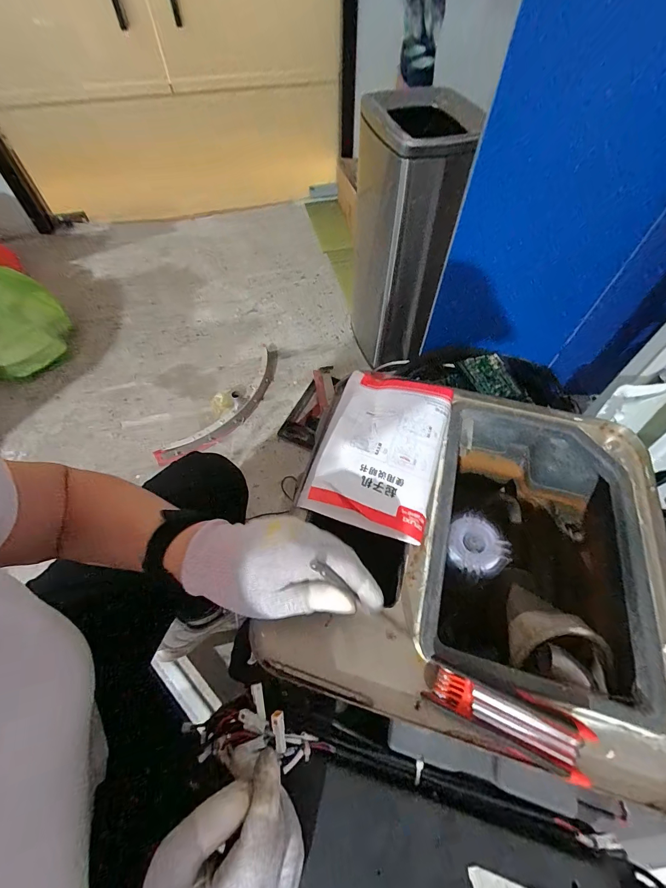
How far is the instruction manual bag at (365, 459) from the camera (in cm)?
41.9
